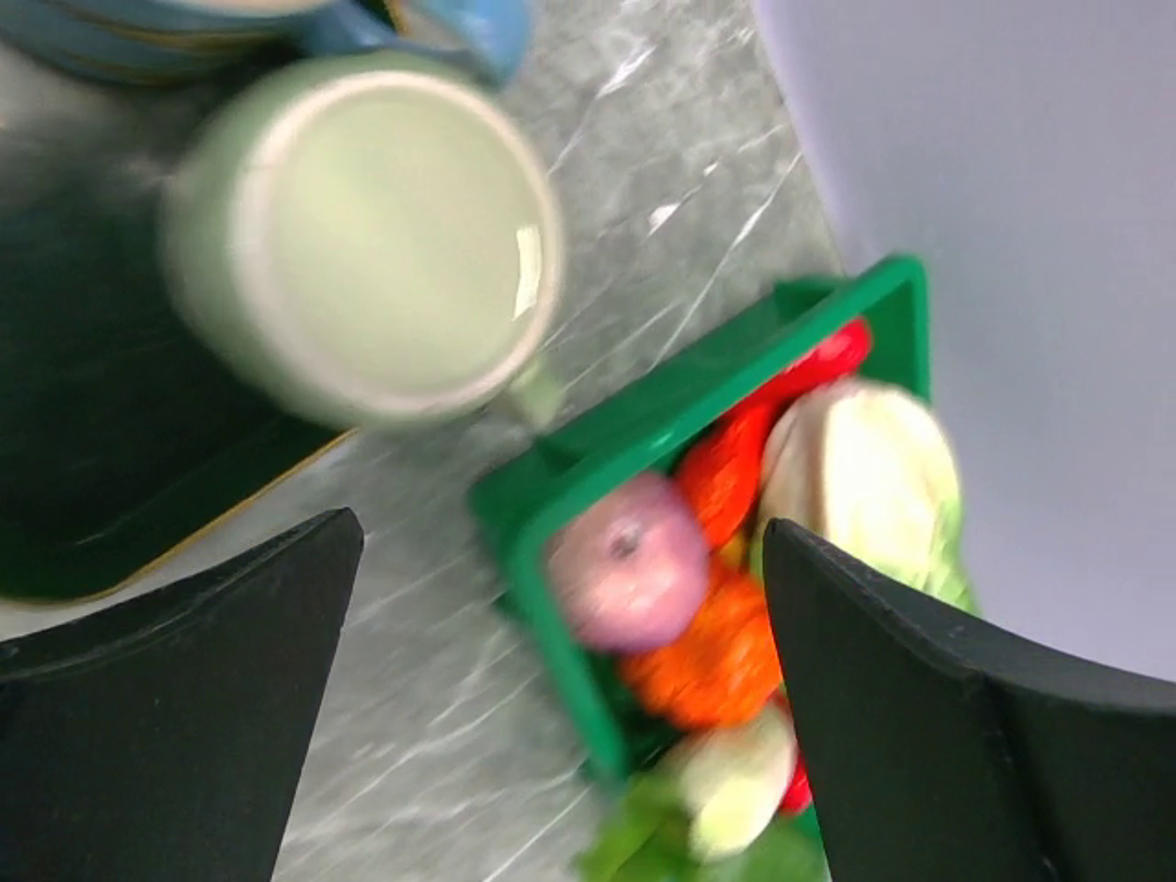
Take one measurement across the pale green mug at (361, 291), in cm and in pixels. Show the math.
Real size ≈ 7.6 cm
Edge pixels: (361, 54), (361, 429)
Size in pixels = 429 - 54 = 375 px
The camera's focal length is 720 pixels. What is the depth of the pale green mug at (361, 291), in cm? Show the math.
Distance from the camera = focal length · real size / size in pixels = 720 · 7.6 / 375 = 14.6 cm
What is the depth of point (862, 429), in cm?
31.5
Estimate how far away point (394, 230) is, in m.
0.149
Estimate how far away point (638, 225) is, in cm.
30.8
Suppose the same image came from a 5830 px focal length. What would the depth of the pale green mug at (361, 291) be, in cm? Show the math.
Distance from the camera = focal length · real size / size in pixels = 5830 · 7.6 / 375 = 118.2 cm
